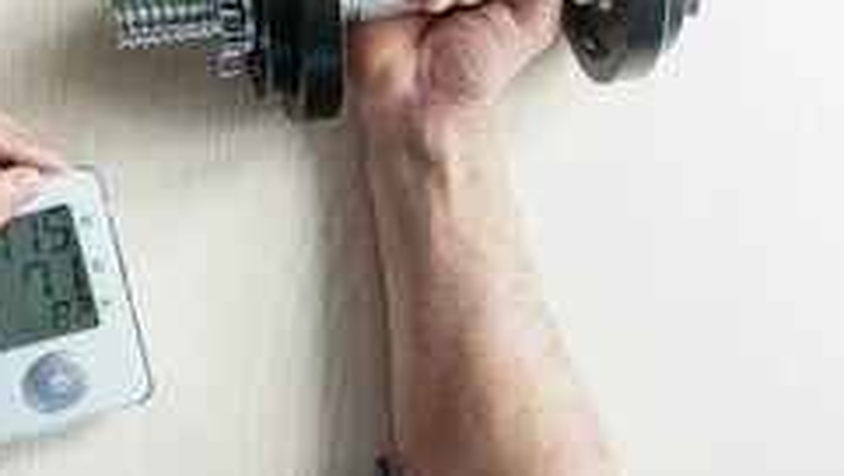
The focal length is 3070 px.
Please tell me the depth of the blood pressure monitor as seen from the camera. -> 1.49 meters
distance from camera to the spot at (176,110)? -> 1.53 meters
Would you say the spot at (565,271) sits under 0.7 meters away from the camera? (yes/no) -> no
How far into the scene is the digital display screen, counting from the camera? -> 1.48 meters
From this vantage point, how far off is the spot at (586,222)? -> 1.58 meters
Estimate the true distance between the digital display screen at (33,278) and the blood pressure monitor at (43,316). -> 0.02 meters
